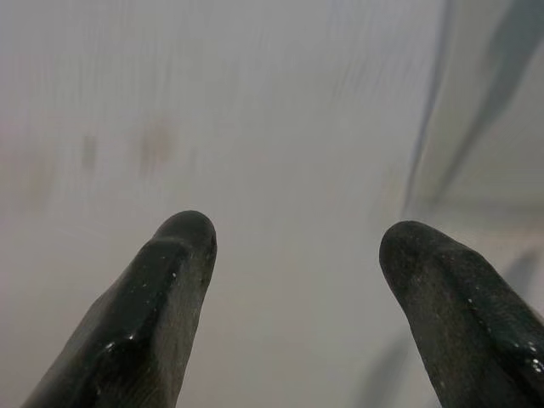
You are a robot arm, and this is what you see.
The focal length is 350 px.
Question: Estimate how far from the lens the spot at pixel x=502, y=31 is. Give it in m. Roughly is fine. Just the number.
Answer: 0.15

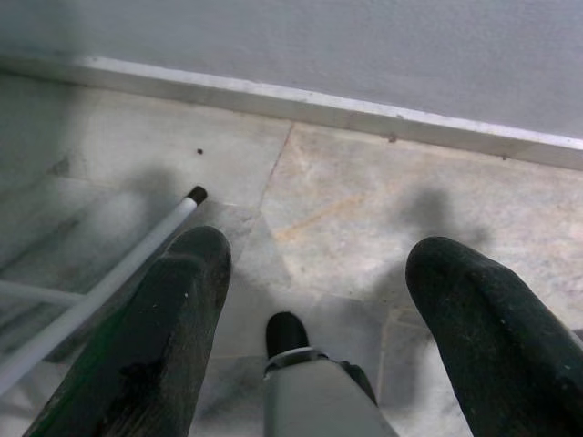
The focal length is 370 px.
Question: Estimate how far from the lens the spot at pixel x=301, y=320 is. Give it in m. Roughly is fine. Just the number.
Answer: 0.62

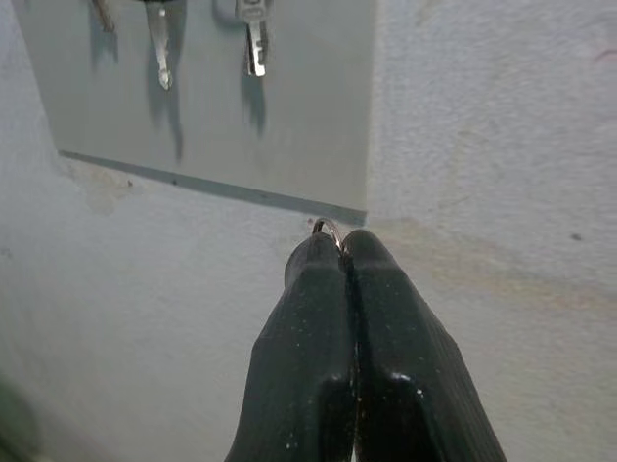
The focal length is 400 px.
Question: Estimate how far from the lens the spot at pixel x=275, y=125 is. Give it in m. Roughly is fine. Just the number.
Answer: 0.22

